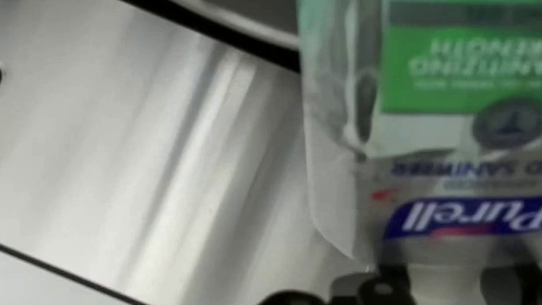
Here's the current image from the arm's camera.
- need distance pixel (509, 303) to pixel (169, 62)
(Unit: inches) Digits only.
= 10.1
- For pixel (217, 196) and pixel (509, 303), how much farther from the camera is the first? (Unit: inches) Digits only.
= 8.1
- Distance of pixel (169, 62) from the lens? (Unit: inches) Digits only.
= 13.7
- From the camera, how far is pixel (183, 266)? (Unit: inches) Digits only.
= 13.5
